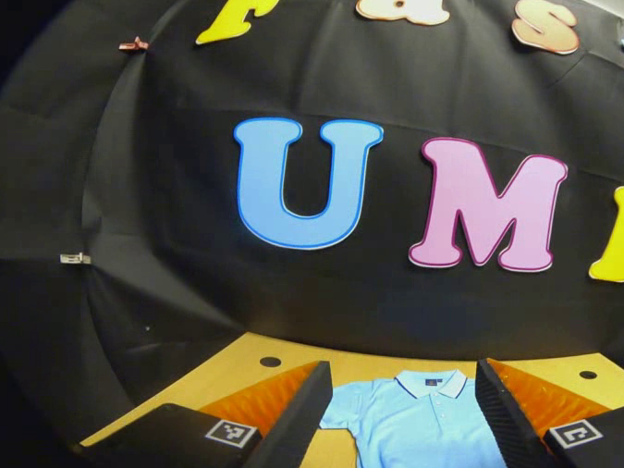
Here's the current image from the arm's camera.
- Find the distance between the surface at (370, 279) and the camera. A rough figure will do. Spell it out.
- twenty-five inches
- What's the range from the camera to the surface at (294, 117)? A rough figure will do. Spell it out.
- twenty-four inches
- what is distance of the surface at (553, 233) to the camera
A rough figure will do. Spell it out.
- nineteen inches
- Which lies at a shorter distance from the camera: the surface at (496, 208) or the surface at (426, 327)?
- the surface at (496, 208)
